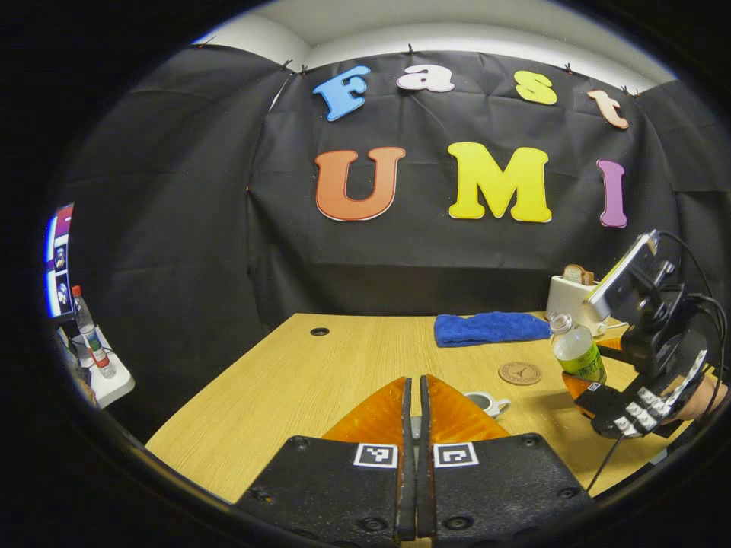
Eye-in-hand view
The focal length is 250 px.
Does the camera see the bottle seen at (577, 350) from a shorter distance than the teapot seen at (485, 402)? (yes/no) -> Yes.
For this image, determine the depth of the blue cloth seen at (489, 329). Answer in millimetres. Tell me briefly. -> Its depth is about 540 millimeters.
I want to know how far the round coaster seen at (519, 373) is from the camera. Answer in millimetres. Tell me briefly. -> It's about 357 millimeters away.
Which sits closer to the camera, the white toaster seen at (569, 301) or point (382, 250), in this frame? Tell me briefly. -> It looks like the white toaster seen at (569, 301) is nearer.
